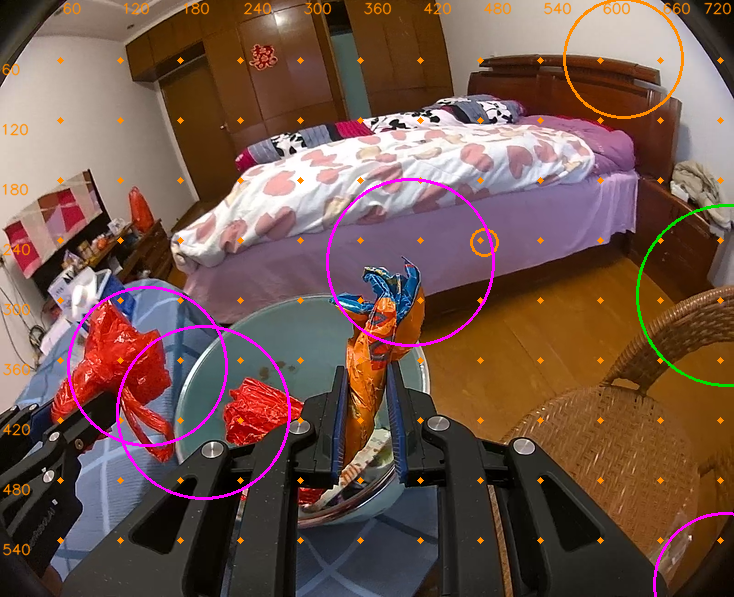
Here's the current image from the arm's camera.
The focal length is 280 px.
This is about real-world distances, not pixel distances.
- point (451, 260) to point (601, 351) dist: 26.2 inches
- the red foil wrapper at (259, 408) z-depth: 4.9 inches
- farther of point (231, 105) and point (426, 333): point (231, 105)
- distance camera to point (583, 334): 31.9 inches
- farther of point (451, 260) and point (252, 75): point (252, 75)
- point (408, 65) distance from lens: 95.1 inches
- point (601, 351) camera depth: 29.0 inches
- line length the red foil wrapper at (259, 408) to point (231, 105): 135.7 inches
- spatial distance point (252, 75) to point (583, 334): 139.0 inches
